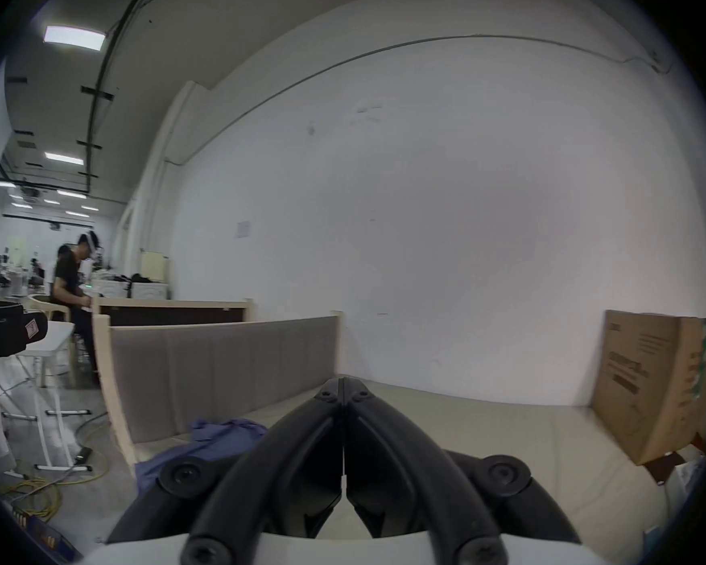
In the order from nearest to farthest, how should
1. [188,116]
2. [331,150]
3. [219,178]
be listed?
[331,150], [219,178], [188,116]

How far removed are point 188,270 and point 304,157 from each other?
2.200 metres

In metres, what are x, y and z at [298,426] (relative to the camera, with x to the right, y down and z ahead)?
(-0.019, 0.050, 0.067)

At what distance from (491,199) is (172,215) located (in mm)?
4616

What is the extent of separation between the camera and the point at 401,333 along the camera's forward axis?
47.37 inches

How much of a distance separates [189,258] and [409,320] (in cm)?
290.3

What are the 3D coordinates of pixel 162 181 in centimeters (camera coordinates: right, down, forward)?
(-357.3, -195.1, 304.6)

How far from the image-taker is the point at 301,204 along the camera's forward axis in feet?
5.286

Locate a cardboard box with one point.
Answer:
(657,387)

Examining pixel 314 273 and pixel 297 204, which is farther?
pixel 297 204

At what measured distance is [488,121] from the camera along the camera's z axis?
0.997 meters

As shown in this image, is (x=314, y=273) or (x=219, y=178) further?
(x=219, y=178)

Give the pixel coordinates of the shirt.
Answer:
(222, 433)

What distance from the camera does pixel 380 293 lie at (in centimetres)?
127.9

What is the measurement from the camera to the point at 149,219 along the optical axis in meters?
2.952

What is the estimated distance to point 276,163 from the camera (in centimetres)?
180.2

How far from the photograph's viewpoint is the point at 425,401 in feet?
3.184

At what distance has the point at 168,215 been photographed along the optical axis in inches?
126.69

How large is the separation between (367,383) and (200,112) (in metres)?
5.338
